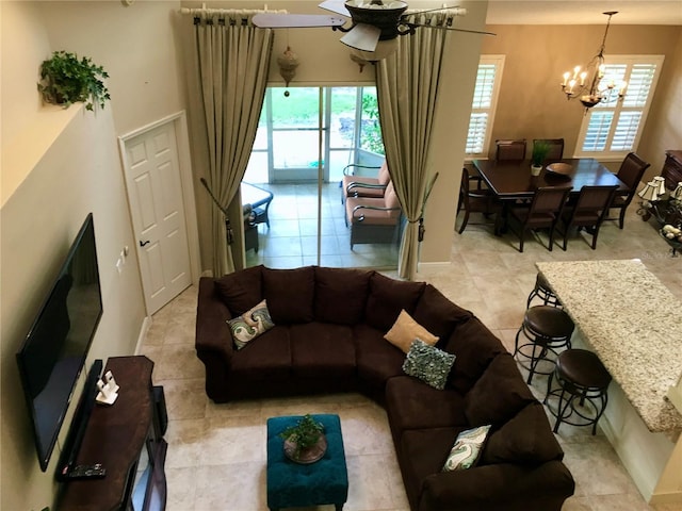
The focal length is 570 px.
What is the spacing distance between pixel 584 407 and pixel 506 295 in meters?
1.91

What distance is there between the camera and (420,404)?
4.69 m

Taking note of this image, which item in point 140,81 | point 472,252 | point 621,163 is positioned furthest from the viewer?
point 621,163

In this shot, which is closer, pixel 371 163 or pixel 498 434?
pixel 498 434

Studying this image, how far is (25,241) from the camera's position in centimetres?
324

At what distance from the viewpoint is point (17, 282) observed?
123 inches

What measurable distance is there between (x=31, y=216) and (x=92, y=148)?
1316 mm

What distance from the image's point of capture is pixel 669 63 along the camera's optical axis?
351 inches

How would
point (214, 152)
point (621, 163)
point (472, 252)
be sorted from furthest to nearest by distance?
point (621, 163) > point (472, 252) > point (214, 152)

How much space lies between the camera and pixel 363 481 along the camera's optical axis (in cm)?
457

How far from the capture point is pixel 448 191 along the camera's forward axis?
6801mm

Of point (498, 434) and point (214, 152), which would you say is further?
point (214, 152)

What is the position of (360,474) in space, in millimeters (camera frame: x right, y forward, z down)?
(160, 4633, 1778)

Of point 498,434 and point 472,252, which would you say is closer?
point 498,434

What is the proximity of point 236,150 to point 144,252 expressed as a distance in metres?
1.45

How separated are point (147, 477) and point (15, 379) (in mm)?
1466

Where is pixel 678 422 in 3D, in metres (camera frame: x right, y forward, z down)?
(2.35, 3.98, 1.16)

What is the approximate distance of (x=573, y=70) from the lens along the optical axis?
28.1 ft

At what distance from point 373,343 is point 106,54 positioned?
341 cm

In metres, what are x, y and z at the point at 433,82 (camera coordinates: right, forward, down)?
(0.97, 6.00, -1.82)

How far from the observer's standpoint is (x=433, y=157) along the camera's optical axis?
654 cm

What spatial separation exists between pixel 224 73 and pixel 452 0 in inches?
95.5

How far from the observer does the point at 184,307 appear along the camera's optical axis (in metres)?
6.51
